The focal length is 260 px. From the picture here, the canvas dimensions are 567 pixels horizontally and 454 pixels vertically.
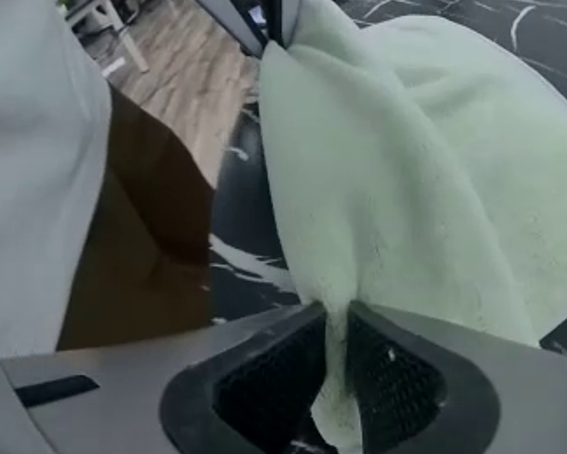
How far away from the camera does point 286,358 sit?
87 millimetres

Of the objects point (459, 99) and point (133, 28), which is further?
point (133, 28)

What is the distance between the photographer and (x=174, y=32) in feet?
7.36

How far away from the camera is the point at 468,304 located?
107 millimetres

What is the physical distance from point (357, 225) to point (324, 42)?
14.2 centimetres

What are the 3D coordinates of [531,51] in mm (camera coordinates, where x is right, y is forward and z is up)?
(256, 161, 176)

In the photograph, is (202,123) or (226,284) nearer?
(226,284)

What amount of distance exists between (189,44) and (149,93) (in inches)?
26.04

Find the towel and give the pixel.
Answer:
(464, 167)

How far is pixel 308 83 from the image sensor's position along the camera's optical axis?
0.516 feet

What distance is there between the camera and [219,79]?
1.55 m

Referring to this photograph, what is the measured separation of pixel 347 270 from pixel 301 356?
0.04 meters

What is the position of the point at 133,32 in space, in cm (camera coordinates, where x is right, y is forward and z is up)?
(-203.0, 267.1, 233.0)

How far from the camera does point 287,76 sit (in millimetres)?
165

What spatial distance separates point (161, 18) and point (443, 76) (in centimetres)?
388.7

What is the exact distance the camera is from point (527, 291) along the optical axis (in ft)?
0.34

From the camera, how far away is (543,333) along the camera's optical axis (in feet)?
0.31

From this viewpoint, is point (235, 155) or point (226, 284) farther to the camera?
point (235, 155)
